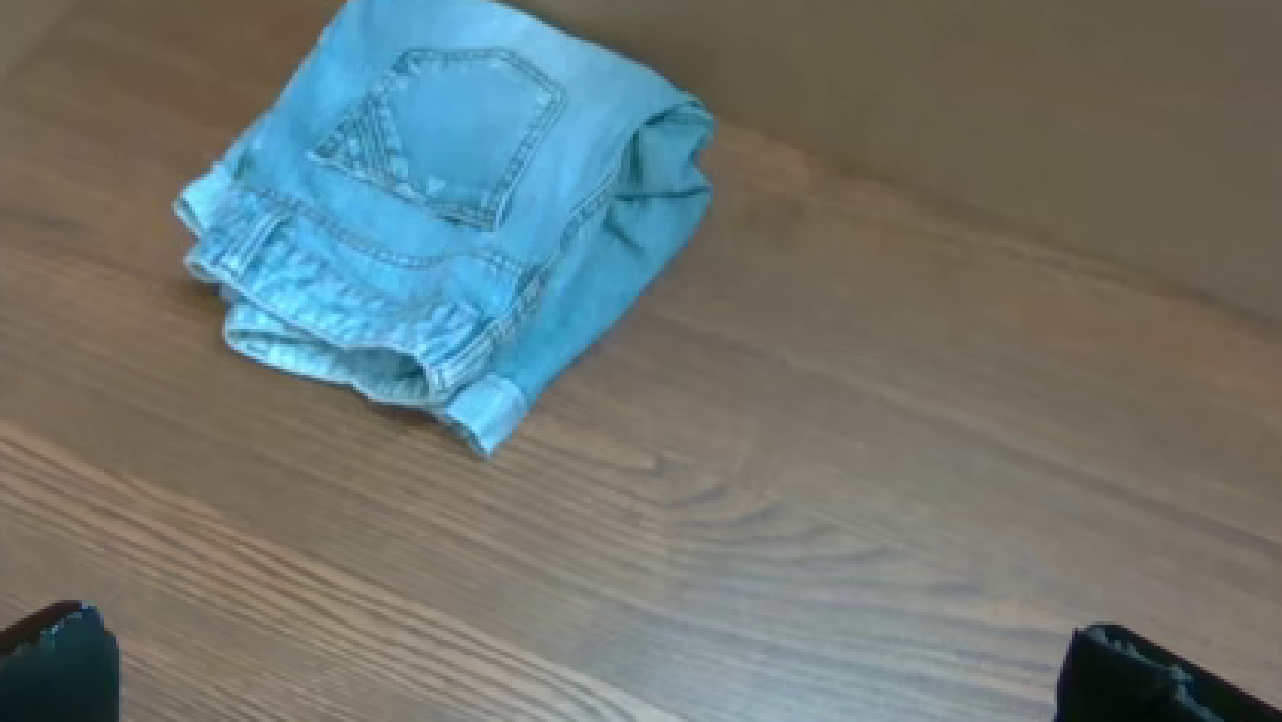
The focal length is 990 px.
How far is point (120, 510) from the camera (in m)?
0.50
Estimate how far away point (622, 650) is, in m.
0.49
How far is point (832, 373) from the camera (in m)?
0.59
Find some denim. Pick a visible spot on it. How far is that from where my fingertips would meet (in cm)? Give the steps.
Where the fingertips would meet: at (584, 660), depth ~ 9.5 cm
Denim: at (440, 217), depth ~ 56.4 cm
Ahead = object depth - fingertip depth = 56.4 - 9.5 = 46.9 cm
Right of the fingertips ~ -8.7 cm
Down from the fingertips ~ -8.6 cm
Straight-line distance = sqrt(ahead**2 + right**2 + down**2) = sqrt(46.9**2 + (-8.7)**2 + (-8.6)**2) = 48.5 cm
